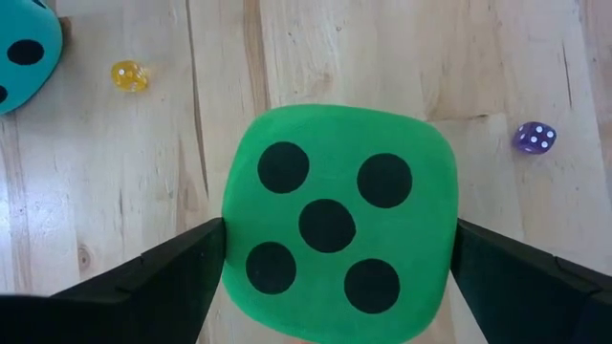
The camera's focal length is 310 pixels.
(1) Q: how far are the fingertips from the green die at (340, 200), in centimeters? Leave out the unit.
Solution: 1.6
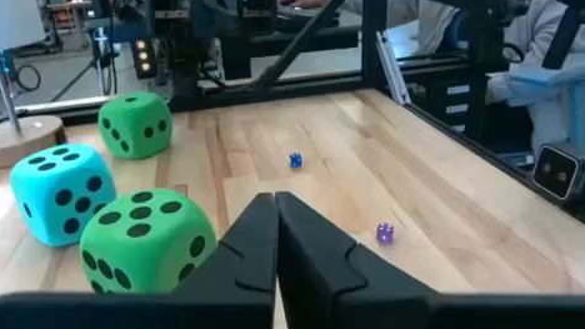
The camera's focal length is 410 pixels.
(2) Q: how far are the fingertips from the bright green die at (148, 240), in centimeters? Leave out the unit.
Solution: 18.7
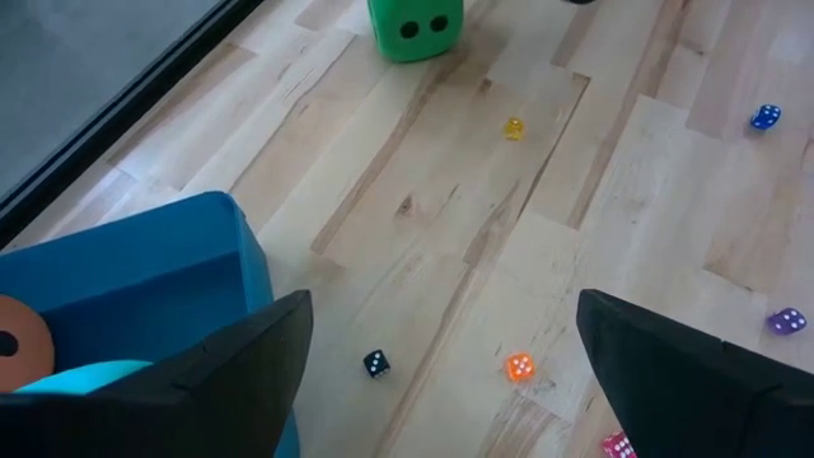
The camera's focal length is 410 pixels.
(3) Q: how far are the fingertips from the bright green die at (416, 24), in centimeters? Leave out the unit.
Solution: 33.1
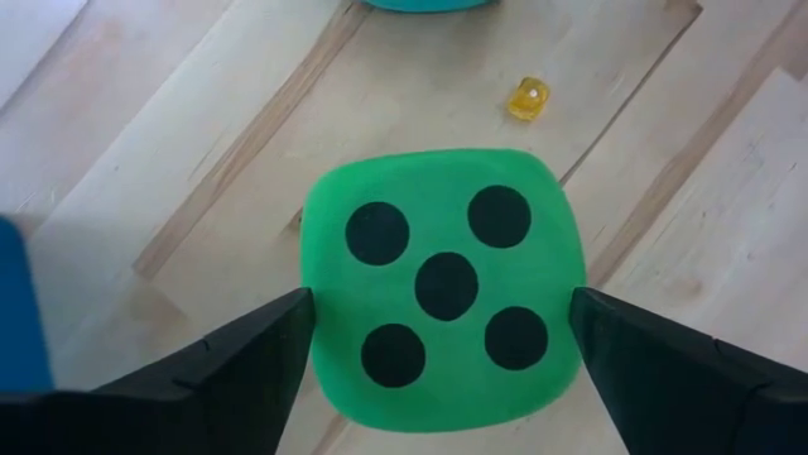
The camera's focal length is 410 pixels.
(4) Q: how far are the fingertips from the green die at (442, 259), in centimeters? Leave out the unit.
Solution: 1.2
